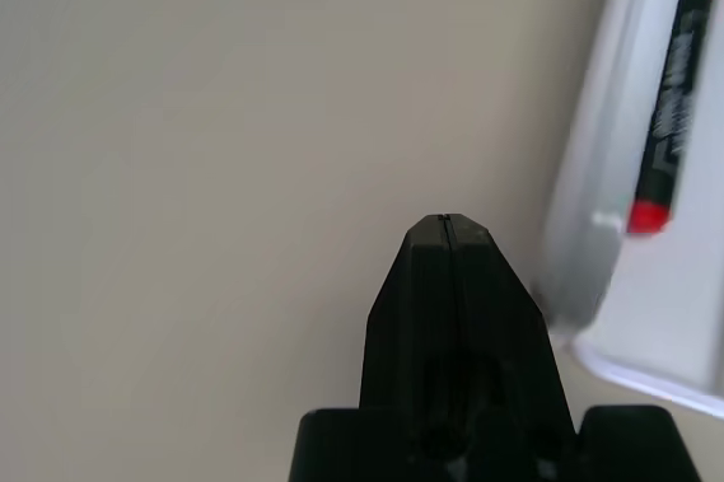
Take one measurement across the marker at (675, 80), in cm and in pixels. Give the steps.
Real size ~ 1.1 cm
Endpoints: (661, 77), (694, 84)
Apparent size = sqrt((694 - 661)**2 + (84 - 77)**2) = 34 px
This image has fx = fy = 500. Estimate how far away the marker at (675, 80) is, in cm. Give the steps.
Distance = focal length * real size / apparent size = 500 * 1.1 / 34 = 16.2 cm
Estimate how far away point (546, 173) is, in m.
0.19
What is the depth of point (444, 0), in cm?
22.7
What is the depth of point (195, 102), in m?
0.24
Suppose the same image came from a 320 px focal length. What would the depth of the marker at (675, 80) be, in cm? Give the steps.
Distance = focal length * real size / apparent size = 320 * 1.1 / 34 = 10.4 cm
